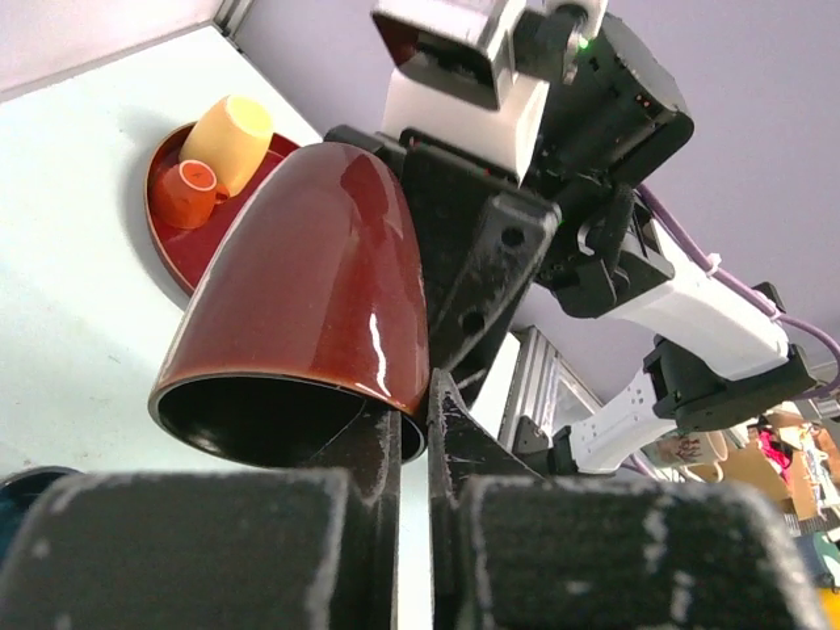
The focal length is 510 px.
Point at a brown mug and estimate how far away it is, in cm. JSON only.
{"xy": [302, 334], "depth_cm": 11.0}
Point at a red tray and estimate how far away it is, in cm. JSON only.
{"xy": [185, 250], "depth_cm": 54.7}
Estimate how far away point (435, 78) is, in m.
0.178
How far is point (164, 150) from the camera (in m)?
0.560
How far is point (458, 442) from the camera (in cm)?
9.0
